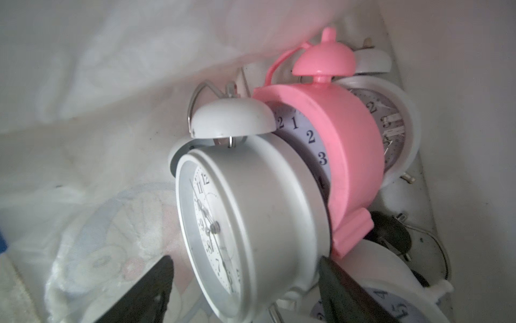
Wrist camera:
Operator: Imagine a barrier running down the left edge of the frame. Which would be nearer to it sideways, the white twin-bell alarm clock at (251, 209) or the pink alarm clock at (348, 146)?
(1) the pink alarm clock
(2) the white twin-bell alarm clock
Robot: (2) the white twin-bell alarm clock
Operator: If a robot asked for the rightmost of the pink alarm clock at (348, 146) and the white twin-bell alarm clock at (251, 209) picked the pink alarm clock at (348, 146), did it make a mistake?
(1) yes
(2) no
Robot: (2) no
